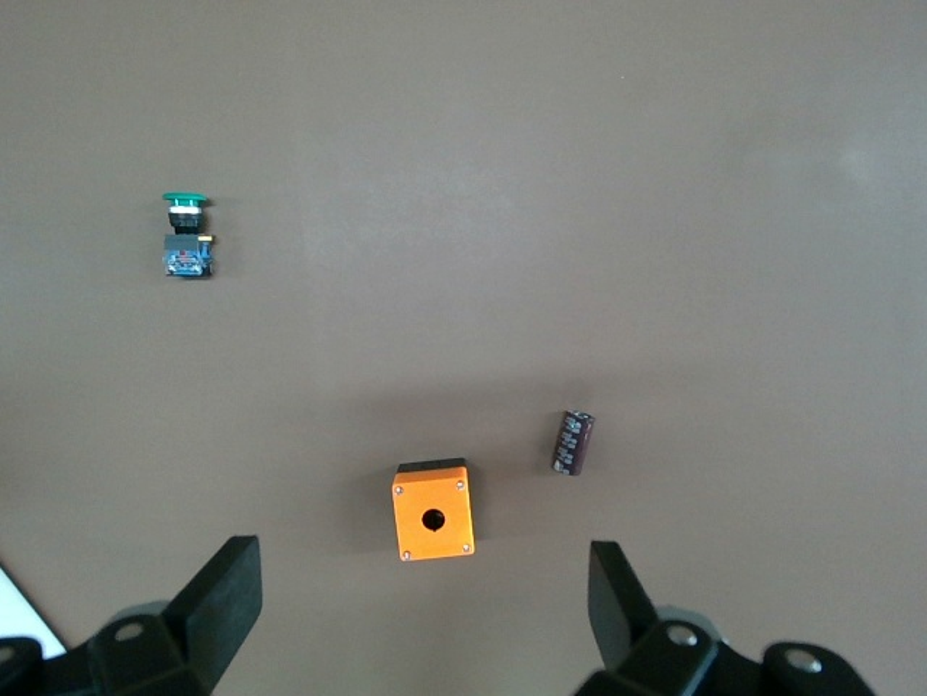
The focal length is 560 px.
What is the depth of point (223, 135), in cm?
54.5
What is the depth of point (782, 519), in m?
0.614
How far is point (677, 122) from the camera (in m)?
0.554
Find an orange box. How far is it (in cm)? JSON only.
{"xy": [429, 489], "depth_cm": 53.3}
